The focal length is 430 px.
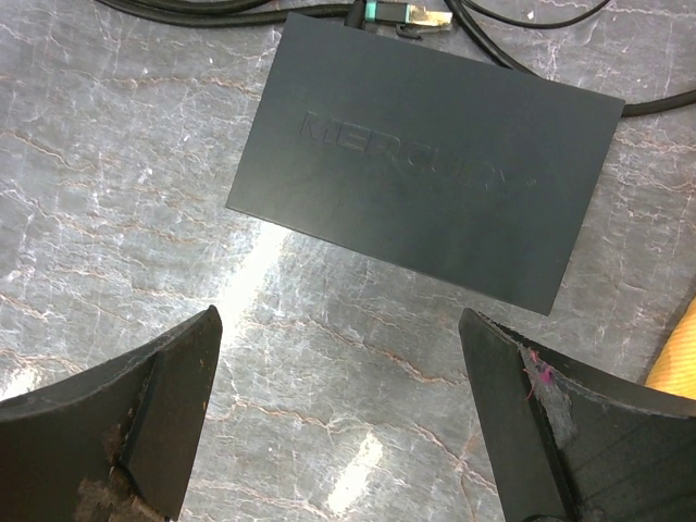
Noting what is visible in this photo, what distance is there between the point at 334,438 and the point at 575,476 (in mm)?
164

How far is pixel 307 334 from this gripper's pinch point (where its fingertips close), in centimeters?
8.1

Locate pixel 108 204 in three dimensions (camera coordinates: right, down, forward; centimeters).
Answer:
(-13.7, -3.3, 24.2)

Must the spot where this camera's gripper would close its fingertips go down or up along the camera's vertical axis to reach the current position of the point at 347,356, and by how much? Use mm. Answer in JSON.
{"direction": "down", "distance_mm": 28}

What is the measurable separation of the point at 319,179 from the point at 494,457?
0.445 ft

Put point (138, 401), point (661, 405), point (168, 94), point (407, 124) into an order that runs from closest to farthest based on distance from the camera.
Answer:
point (661, 405)
point (138, 401)
point (407, 124)
point (168, 94)

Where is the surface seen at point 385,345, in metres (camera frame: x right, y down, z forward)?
(0.020, 0.043, 0.220)

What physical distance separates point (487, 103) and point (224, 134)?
0.137 meters

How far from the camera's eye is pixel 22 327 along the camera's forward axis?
0.249 meters

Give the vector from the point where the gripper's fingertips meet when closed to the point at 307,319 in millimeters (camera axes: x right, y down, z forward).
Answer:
(-19, 9, 76)

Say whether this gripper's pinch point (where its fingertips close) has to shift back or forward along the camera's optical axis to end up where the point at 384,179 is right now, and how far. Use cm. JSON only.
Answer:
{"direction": "forward", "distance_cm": 4.7}

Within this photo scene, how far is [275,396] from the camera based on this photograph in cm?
22.8

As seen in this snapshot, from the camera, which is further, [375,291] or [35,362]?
[35,362]

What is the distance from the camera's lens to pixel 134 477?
0.289 ft

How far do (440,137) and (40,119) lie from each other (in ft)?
0.762

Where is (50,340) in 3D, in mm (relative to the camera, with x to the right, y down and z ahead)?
(-173, 46, 247)

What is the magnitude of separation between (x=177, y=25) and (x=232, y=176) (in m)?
0.092

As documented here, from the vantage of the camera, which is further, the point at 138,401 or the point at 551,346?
the point at 551,346

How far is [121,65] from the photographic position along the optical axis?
0.242 meters

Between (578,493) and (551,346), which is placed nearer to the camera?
(578,493)

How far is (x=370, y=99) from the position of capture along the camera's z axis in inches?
7.74

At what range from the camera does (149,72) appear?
9.41 inches

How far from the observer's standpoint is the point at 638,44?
20.3 centimetres

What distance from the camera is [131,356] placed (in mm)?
102

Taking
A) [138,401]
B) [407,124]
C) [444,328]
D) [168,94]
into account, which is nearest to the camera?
[138,401]

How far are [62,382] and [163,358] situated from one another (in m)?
0.021

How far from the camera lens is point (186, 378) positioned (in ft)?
0.382
